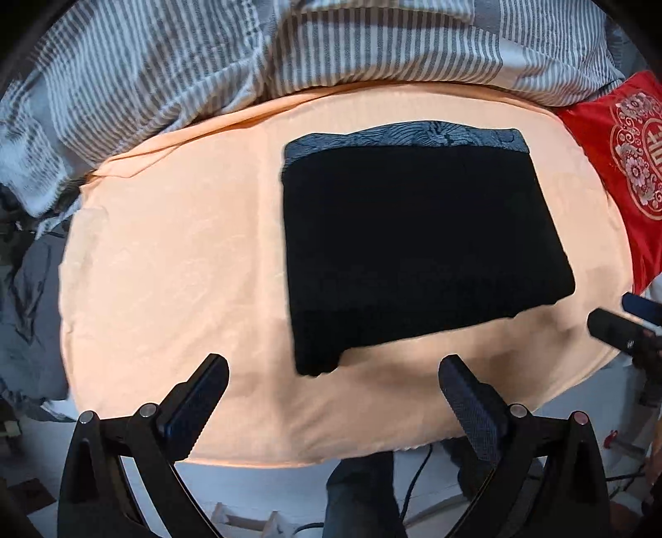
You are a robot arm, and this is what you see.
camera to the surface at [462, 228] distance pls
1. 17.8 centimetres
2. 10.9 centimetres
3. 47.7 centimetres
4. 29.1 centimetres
1. 17.8 centimetres
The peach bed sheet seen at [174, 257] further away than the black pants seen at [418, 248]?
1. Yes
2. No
1. Yes
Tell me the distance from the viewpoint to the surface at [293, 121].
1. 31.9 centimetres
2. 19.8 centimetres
1. 31.9 centimetres
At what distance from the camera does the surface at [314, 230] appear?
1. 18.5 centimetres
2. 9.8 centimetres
1. 18.5 centimetres
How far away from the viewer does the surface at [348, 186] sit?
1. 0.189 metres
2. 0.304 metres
1. 0.189 metres
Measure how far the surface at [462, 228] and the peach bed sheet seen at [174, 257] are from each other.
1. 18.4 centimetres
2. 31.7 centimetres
2. 31.7 centimetres
